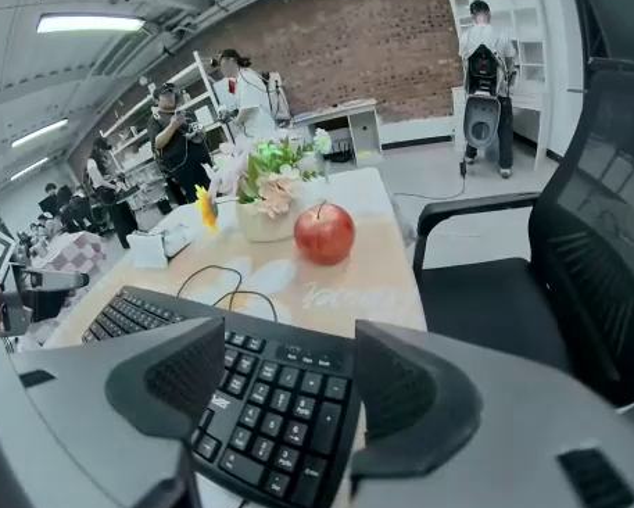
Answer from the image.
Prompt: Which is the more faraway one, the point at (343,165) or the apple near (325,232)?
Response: The point at (343,165) is deeper.

